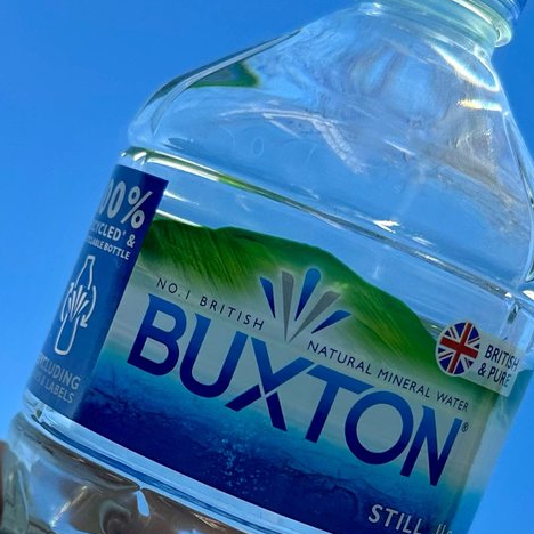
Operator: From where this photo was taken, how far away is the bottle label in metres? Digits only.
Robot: 0.368
